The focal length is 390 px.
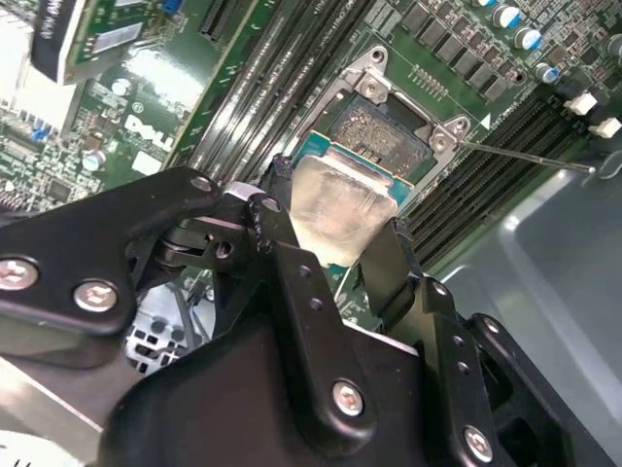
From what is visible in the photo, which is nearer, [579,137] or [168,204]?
[168,204]

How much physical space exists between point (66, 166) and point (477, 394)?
22.5 centimetres

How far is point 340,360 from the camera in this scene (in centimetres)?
6.8

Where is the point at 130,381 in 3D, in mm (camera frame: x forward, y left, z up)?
(61, 28, -24)

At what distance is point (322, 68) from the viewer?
180 mm

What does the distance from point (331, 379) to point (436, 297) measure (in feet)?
0.204

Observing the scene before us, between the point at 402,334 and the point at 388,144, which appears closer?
the point at 402,334

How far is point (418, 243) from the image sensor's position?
237 millimetres

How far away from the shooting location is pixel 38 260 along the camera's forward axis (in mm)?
60

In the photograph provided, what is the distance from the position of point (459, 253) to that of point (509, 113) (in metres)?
0.088

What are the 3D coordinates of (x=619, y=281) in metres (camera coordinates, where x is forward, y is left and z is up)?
(0.160, -0.130, -0.021)

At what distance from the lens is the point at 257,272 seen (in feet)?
0.306

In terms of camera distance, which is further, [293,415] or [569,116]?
[569,116]

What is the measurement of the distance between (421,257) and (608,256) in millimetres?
97

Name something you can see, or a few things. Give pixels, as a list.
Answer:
- locking levers (515,155)

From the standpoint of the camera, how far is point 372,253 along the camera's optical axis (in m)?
0.152

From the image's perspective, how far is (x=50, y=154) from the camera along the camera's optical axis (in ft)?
0.679

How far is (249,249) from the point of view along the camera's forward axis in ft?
0.341
